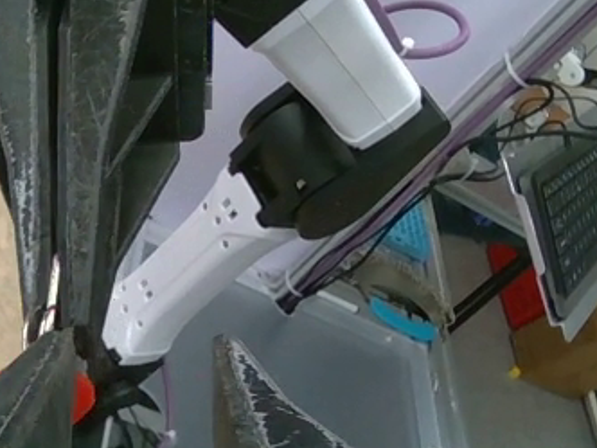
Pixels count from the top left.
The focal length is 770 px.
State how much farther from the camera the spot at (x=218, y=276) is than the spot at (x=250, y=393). I'd say 491mm.
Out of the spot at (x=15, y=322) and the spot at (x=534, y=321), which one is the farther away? I think the spot at (x=534, y=321).
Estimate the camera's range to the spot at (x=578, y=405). Somewhere near 2992mm.
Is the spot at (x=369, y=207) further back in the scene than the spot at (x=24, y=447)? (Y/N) Y
